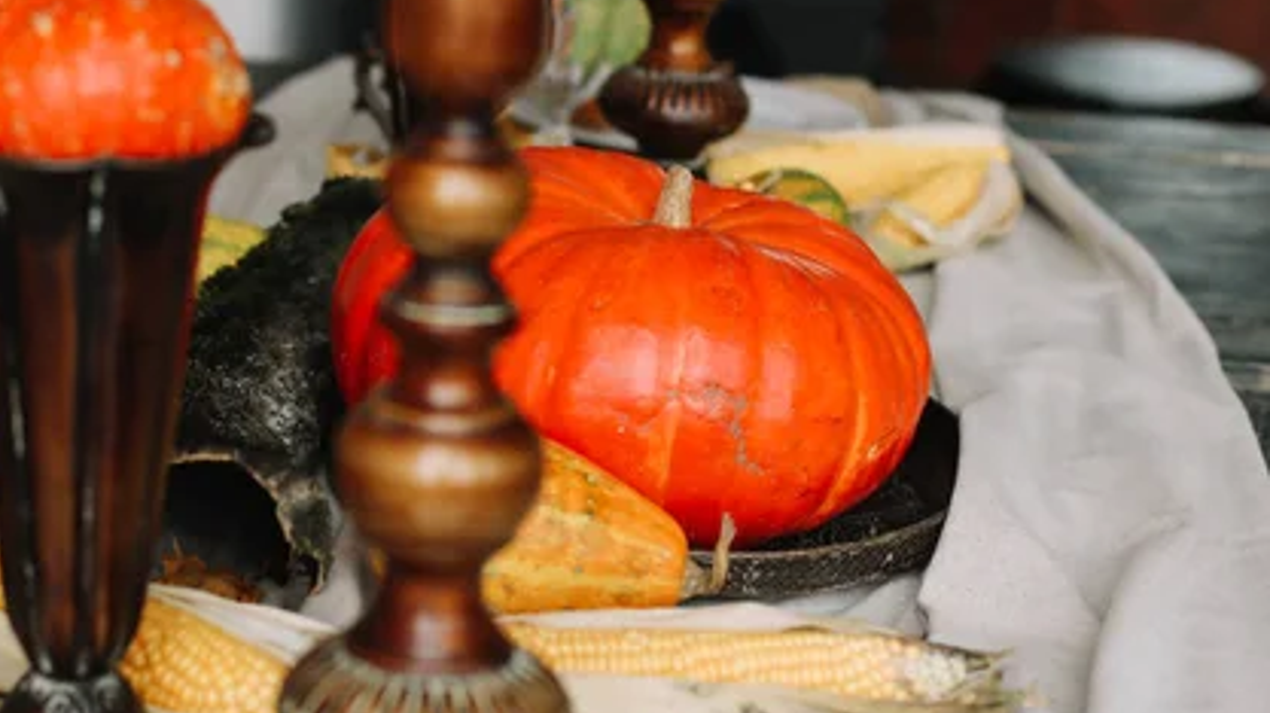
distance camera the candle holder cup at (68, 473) 1.12 m
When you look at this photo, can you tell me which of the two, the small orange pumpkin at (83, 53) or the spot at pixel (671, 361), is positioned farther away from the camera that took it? The spot at pixel (671, 361)
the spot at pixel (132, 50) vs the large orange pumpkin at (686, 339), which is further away The large orange pumpkin at (686, 339)
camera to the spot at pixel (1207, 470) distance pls 1.53 m
